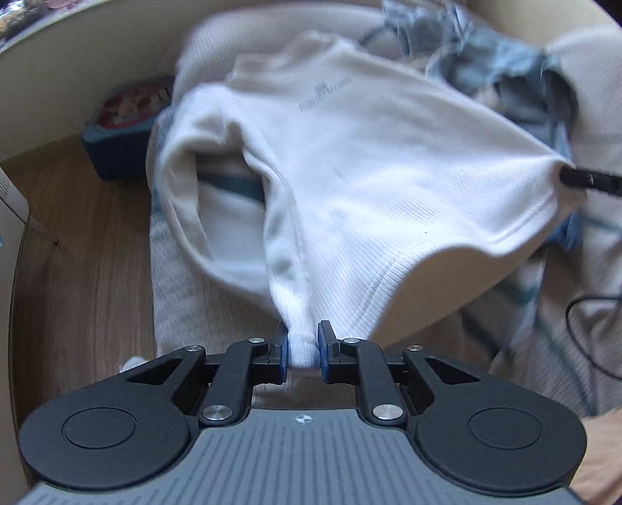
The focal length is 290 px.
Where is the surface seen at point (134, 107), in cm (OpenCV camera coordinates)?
(-41.7, -38.0, 56.1)

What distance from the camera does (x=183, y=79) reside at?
0.378m

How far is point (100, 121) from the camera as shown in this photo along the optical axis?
0.529 meters

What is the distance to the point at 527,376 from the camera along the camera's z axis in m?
0.237

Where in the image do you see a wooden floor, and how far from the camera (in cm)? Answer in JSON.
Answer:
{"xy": [77, 253], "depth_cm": 61.7}

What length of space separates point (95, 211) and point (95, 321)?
324mm

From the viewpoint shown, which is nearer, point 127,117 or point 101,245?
point 127,117

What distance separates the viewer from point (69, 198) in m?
0.682

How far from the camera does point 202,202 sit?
0.255 m

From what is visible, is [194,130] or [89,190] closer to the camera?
[194,130]

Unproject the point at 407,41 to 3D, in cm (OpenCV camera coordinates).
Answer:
(18.3, -38.0, 37.5)

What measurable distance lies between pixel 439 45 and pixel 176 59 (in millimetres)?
601

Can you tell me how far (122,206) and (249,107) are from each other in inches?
22.78

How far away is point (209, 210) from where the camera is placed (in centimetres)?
25.2

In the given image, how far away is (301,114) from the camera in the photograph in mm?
298

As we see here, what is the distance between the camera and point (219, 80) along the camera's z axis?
0.371m

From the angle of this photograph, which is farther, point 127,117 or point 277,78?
point 127,117

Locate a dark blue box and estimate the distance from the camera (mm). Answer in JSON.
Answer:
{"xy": [116, 152], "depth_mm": 552}

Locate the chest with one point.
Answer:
(350, 163)

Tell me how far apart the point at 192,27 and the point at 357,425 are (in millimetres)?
766
